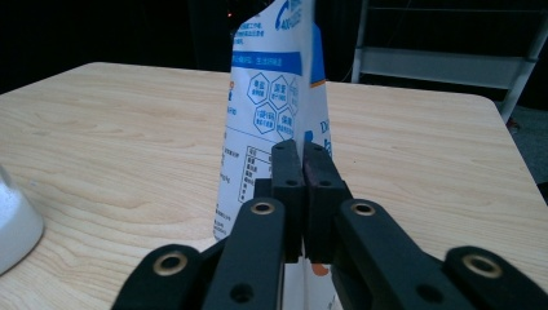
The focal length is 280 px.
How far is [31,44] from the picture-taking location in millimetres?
1149

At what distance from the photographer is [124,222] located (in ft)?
0.79

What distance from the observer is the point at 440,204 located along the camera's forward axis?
0.24m

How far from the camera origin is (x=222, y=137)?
34.6cm

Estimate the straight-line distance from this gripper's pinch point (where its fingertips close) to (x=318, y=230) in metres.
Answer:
0.04

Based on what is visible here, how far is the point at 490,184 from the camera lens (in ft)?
0.83

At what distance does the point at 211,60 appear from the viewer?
1488mm

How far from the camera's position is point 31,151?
34.8cm

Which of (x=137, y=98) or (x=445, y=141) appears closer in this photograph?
(x=445, y=141)

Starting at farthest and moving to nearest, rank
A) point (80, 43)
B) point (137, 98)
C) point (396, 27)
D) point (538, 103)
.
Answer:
1. point (538, 103)
2. point (396, 27)
3. point (80, 43)
4. point (137, 98)

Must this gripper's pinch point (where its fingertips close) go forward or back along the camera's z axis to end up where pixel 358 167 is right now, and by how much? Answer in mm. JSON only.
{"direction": "forward", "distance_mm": 171}

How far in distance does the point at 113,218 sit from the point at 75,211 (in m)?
0.04

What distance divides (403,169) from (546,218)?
108 mm

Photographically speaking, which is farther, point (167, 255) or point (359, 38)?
point (359, 38)

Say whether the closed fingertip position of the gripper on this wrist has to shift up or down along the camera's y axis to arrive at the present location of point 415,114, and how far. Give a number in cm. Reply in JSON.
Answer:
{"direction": "up", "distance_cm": 5.9}

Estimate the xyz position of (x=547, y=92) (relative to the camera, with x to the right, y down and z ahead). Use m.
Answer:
(1.384, -0.316, 1.414)

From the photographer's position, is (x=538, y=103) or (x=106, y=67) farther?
(x=538, y=103)

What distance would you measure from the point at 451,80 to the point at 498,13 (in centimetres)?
31.6

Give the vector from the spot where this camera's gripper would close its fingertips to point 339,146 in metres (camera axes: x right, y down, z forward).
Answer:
(0.065, -0.016, 0.203)

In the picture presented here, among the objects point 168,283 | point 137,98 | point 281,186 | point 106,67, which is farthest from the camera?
point 106,67

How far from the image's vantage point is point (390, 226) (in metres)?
0.07

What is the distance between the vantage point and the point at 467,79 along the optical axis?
136.3cm

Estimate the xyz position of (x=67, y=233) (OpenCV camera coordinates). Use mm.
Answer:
(-173, 66, 235)

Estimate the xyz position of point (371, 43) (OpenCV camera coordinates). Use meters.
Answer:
(0.527, -0.600, 1.504)

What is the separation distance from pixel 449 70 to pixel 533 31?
31.9cm

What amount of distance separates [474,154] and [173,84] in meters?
0.46

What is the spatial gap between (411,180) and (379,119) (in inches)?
4.67
